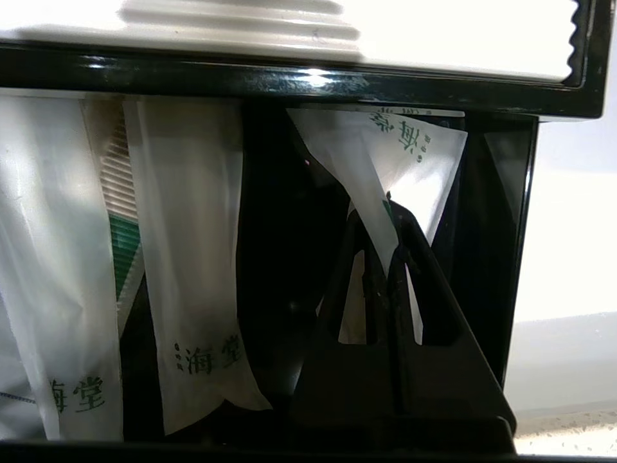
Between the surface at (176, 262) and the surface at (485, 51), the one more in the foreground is the surface at (485, 51).
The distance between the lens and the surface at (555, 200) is 12 inches.
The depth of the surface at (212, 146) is 5 inches.
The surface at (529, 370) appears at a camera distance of 10 inches.
